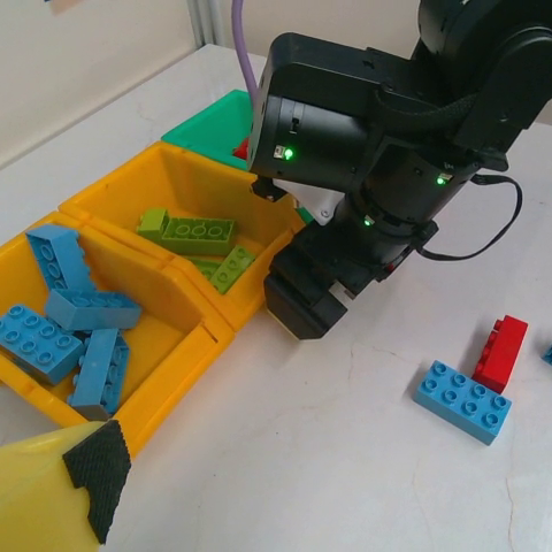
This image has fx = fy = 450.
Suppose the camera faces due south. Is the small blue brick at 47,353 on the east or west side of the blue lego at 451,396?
east
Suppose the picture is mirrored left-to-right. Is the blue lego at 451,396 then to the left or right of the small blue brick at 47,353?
left
